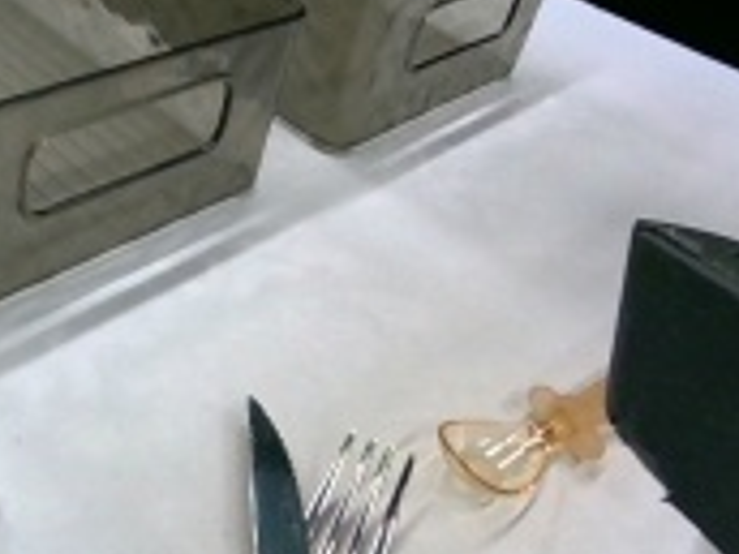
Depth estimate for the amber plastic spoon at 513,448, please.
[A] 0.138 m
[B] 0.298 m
[B] 0.298 m
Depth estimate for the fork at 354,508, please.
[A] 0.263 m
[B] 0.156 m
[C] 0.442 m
[A] 0.263 m
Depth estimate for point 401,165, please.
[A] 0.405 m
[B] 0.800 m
[A] 0.405 m
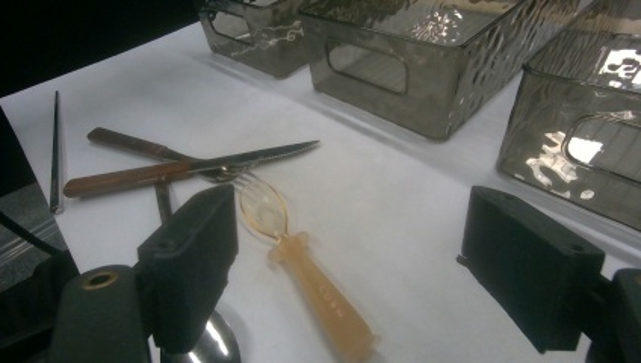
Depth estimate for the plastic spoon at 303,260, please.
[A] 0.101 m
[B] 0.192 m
[B] 0.192 m
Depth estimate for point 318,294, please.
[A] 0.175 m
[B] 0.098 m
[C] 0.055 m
[A] 0.175 m
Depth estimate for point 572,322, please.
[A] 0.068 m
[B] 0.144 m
[A] 0.068 m
